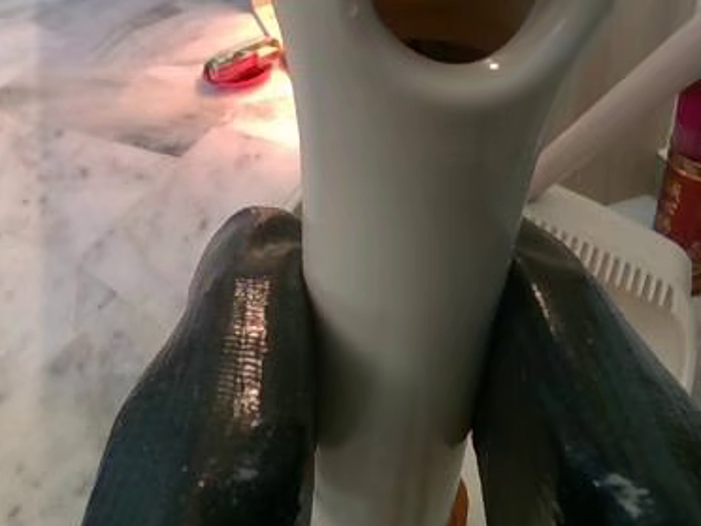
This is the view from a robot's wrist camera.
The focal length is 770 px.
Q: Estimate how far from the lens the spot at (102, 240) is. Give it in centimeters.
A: 128.1 cm.
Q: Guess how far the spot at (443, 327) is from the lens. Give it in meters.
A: 0.076 m.
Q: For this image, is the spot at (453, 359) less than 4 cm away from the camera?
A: No.
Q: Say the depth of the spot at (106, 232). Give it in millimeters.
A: Roughly 1297 mm.
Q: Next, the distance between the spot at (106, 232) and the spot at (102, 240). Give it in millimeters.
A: Looks like 21 mm.
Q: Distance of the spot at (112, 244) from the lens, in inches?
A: That's 50.2 in.
